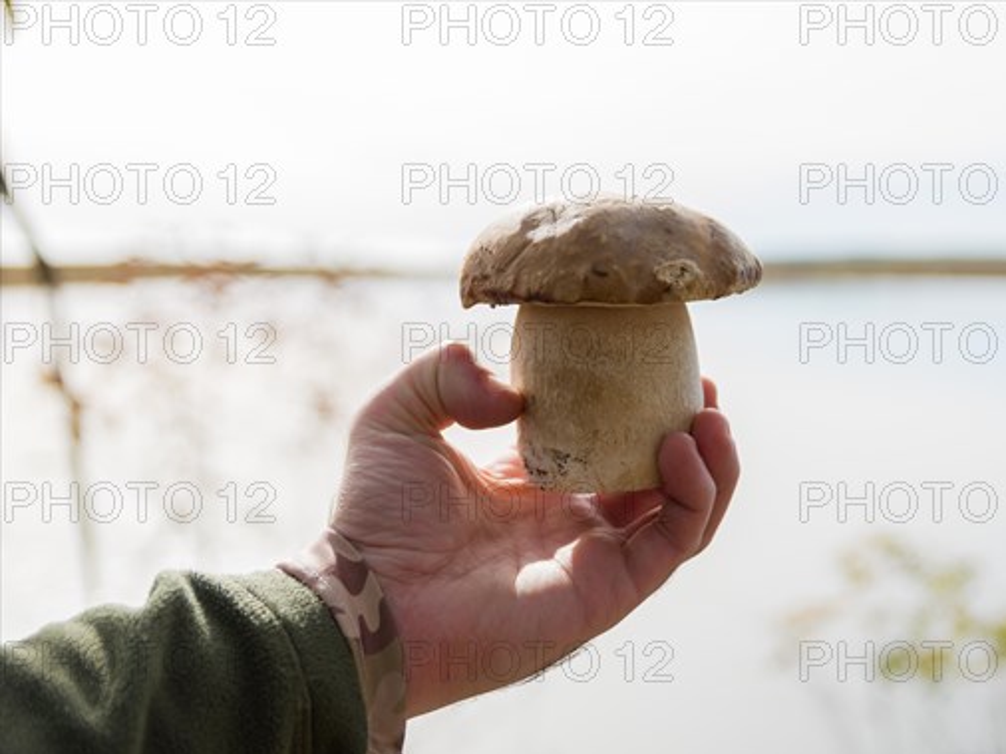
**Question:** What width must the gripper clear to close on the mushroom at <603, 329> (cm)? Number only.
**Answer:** 9

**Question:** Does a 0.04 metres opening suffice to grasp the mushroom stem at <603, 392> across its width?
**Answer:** no

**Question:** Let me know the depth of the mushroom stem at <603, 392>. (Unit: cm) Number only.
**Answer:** 55

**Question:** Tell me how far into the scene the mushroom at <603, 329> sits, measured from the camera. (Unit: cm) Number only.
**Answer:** 54

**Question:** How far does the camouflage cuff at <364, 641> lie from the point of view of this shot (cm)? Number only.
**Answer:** 49

